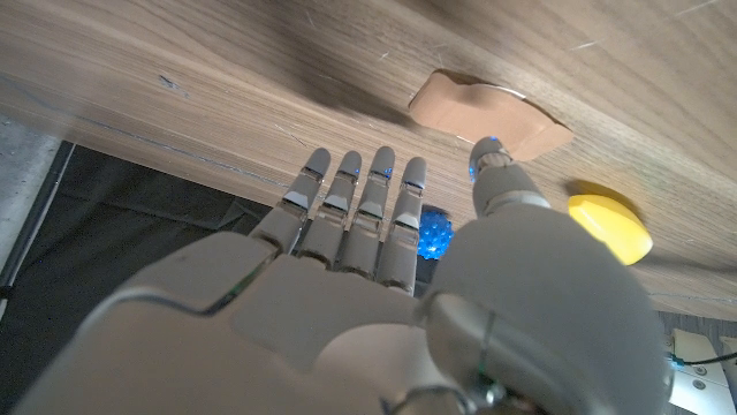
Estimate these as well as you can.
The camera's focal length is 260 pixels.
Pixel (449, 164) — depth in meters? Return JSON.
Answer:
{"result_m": 0.230}
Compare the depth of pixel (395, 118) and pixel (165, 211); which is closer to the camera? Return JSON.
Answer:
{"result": "pixel (395, 118)"}
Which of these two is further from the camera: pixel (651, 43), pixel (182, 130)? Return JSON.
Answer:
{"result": "pixel (182, 130)"}
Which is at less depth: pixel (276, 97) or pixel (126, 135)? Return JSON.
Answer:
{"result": "pixel (276, 97)"}
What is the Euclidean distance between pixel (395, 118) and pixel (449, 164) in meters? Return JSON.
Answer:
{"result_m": 0.071}
